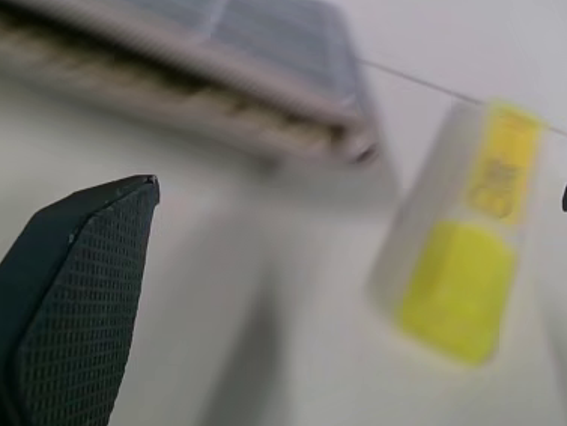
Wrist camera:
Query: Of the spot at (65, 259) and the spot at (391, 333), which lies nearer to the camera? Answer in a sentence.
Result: That's the spot at (65, 259).
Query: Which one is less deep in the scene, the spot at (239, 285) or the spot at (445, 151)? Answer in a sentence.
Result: The spot at (239, 285) is closest.
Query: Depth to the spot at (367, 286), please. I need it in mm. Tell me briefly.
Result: Looks like 166 mm.
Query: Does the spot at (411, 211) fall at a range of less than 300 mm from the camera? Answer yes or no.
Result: Yes
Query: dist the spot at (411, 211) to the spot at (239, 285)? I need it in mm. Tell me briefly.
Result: Best guess: 63 mm.
